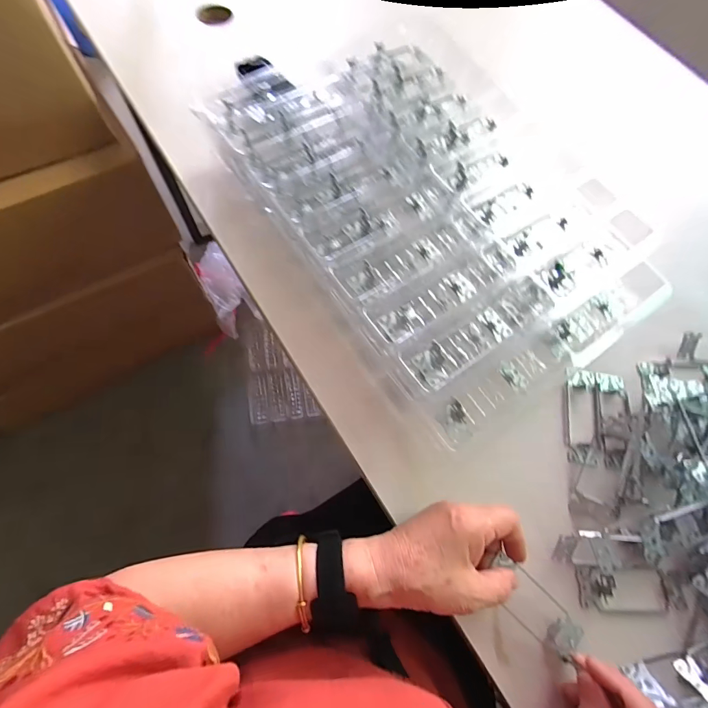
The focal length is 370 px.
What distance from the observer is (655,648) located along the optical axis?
34.6 centimetres

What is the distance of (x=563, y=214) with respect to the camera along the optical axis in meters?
0.41

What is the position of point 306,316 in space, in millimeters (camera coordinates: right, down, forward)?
(-54, -43, 415)

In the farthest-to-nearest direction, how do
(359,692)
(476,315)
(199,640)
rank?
(476,315), (199,640), (359,692)

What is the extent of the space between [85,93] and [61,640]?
628mm

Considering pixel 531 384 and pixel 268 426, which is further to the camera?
pixel 268 426

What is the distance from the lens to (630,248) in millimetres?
377

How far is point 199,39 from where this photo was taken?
56.5cm

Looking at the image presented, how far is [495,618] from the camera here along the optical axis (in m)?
0.33

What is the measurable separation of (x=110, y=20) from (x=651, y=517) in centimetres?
93.6

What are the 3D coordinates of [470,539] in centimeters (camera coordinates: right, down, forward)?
(9.1, 14.5, 28.6)

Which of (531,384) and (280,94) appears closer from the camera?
(531,384)

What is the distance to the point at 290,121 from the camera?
1.377ft

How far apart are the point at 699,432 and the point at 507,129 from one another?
395 mm

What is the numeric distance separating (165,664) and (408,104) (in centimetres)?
57.1

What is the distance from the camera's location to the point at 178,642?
22.0 cm

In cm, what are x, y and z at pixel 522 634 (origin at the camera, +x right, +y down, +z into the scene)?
(14.9, 24.9, 32.4)

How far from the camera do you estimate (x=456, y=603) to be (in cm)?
27.4

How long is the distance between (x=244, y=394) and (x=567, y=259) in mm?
916

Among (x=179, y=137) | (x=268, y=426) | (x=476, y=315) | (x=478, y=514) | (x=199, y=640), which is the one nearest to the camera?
(x=199, y=640)

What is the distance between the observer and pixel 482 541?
29.2cm

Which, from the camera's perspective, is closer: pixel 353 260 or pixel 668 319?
pixel 353 260

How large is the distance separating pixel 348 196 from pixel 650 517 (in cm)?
43.4
